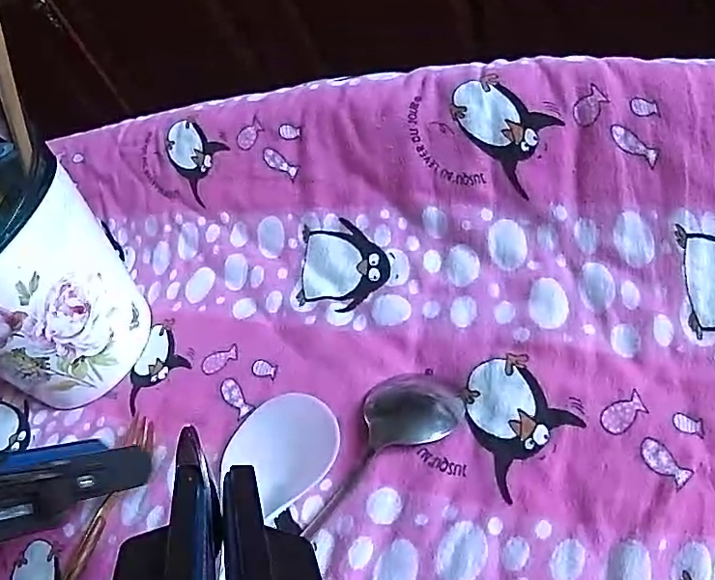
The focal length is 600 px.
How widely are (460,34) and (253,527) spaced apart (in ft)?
3.079

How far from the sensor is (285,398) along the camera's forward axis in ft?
0.865

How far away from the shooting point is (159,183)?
0.376 meters

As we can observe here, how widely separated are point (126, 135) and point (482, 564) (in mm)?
360

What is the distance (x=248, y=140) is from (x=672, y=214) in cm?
23.5

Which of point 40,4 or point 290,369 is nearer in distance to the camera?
point 290,369

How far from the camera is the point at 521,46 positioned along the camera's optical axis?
88.5 cm

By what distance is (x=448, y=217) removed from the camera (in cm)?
29.0

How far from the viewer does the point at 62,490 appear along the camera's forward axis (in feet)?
0.610

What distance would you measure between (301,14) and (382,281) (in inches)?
31.05

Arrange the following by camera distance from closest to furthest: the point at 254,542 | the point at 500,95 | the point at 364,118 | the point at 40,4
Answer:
the point at 254,542 → the point at 500,95 → the point at 364,118 → the point at 40,4

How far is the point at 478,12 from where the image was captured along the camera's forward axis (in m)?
0.856

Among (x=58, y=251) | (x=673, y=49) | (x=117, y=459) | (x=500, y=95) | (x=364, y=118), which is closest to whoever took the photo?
(x=117, y=459)

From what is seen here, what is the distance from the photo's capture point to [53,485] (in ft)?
0.578

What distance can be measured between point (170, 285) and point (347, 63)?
763mm

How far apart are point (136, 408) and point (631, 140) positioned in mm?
280

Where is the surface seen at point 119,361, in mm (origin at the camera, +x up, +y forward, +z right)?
(-39, 309, -131)

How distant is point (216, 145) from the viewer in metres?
0.352

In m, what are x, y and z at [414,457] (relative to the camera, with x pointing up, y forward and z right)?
(-0.065, 0.230, 0.024)

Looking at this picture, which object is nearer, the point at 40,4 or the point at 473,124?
the point at 473,124

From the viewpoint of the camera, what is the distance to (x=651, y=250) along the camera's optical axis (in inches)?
9.54

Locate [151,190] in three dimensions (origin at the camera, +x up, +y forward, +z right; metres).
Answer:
(0.068, 0.380, -0.136)

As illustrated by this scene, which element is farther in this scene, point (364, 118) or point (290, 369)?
point (364, 118)
